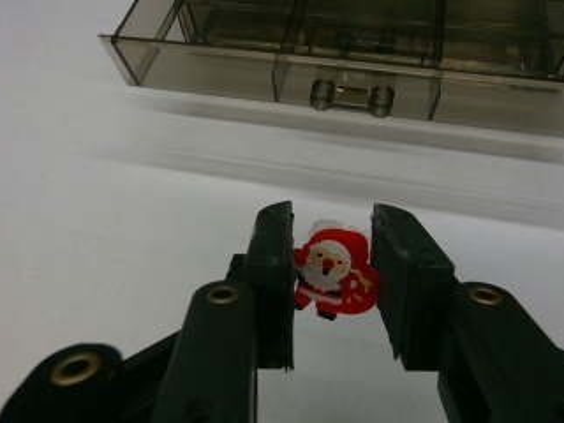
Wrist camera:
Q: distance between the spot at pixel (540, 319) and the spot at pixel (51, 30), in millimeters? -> Roughly 352 millimeters in a straight line.
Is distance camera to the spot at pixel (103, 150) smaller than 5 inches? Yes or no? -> No
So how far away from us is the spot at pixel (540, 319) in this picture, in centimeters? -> It's roughly 15.2 centimeters from the lens.
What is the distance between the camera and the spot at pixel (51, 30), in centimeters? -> Estimated at 28.5 centimeters.
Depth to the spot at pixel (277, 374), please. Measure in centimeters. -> The camera is 15.0 centimeters from the spot at pixel (277, 374).
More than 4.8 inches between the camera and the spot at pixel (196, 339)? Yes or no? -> No
